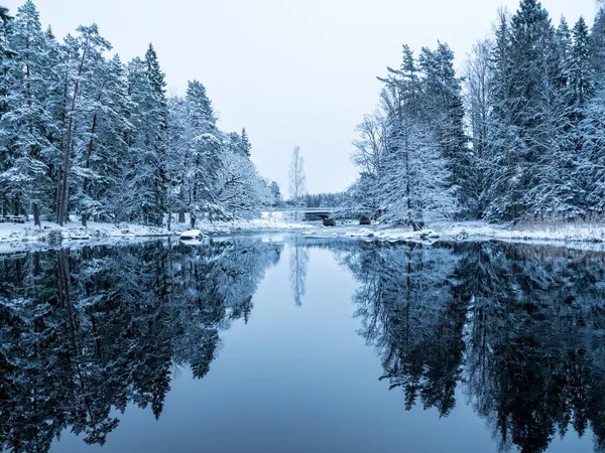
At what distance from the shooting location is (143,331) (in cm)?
621

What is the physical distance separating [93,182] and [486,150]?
121 ft

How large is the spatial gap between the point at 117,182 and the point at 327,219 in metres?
30.1

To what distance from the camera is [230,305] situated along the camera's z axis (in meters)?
8.38

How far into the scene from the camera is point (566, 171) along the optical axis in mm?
26000

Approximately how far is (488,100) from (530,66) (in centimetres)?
477

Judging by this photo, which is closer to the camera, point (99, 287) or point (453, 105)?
point (99, 287)

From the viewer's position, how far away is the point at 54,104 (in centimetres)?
2923

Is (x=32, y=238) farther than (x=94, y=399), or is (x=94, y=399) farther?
(x=32, y=238)

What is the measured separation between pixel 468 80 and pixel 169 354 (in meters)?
40.3

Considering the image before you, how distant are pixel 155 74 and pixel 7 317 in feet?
135

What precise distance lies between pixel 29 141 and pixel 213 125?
19.5 meters

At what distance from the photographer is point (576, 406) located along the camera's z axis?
3672 mm

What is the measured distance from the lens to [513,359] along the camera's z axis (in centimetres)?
480

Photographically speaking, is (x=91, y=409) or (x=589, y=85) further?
(x=589, y=85)

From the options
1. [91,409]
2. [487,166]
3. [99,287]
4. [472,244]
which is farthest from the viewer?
[487,166]

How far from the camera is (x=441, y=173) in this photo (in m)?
29.8

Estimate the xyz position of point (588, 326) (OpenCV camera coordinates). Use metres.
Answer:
(4.89, 1.72, 6.09)

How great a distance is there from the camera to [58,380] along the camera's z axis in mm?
4355

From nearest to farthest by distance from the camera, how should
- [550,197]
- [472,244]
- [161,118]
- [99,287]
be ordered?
[99,287] < [472,244] < [550,197] < [161,118]

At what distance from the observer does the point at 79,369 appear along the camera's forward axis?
4.64m

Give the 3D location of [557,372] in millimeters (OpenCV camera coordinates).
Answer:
(3147, 1813, 4398)

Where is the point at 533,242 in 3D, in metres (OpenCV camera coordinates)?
(13.94, 0.94, 21.44)
